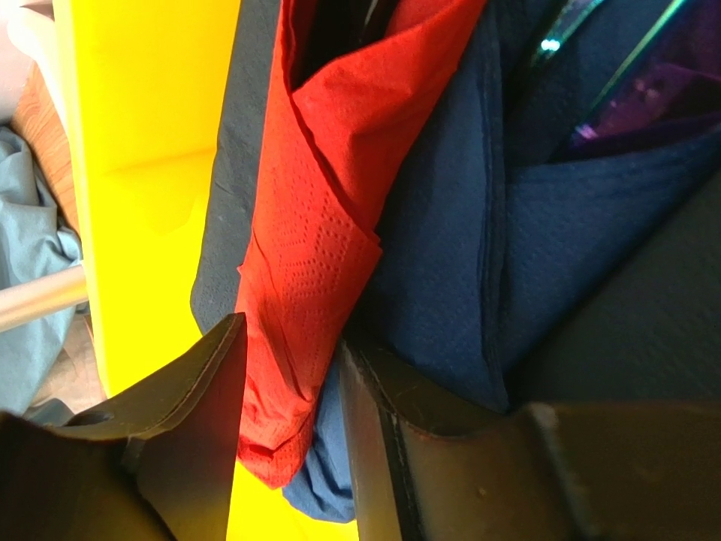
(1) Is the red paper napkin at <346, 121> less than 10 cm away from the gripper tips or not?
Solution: yep
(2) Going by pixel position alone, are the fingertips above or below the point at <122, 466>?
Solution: above
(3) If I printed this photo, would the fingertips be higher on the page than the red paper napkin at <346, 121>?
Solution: nope
